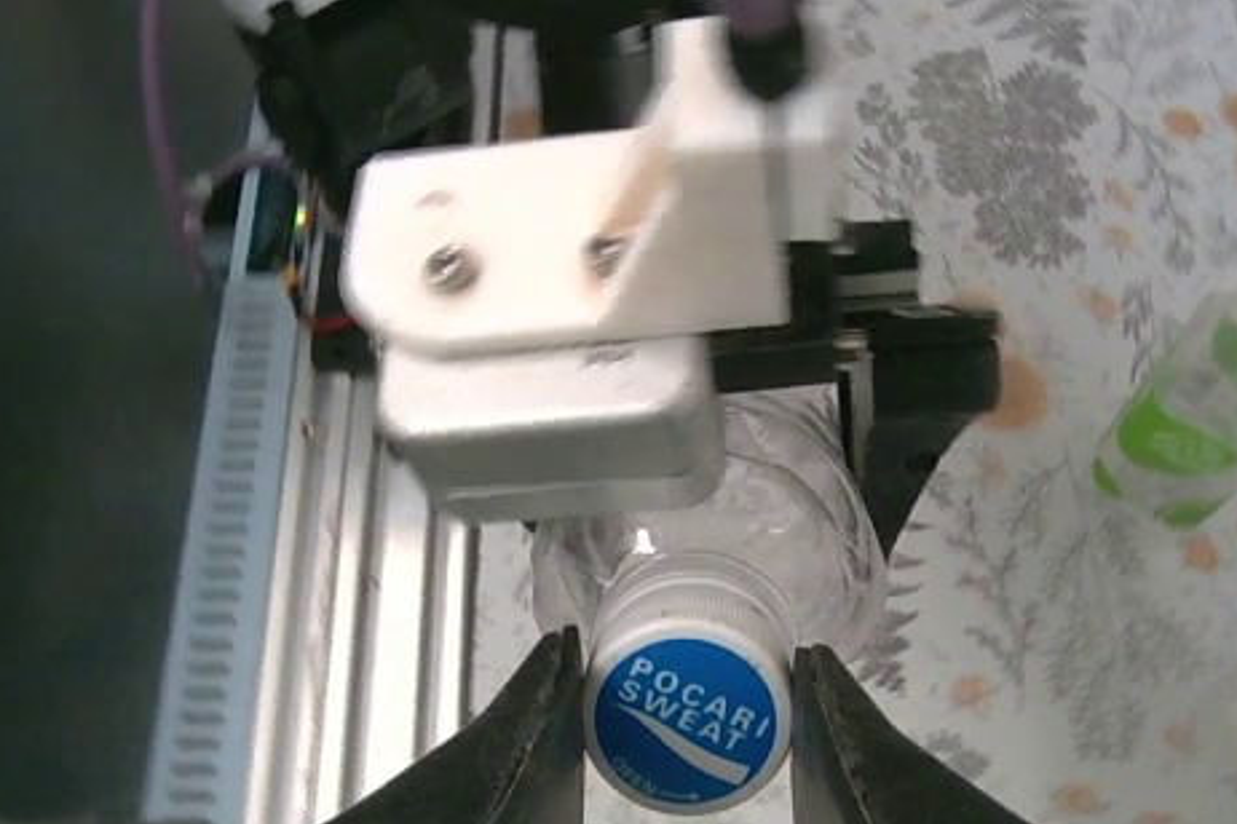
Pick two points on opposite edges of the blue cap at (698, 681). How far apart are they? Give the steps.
Real size ≈ 2.6 cm
Edge pixels: (588, 678), (791, 685)
Apparent size = √((791 − 588)² + (685 − 678)²) = 203 px
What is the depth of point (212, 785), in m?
0.442
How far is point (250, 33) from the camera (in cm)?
41.1
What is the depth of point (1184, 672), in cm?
47.1
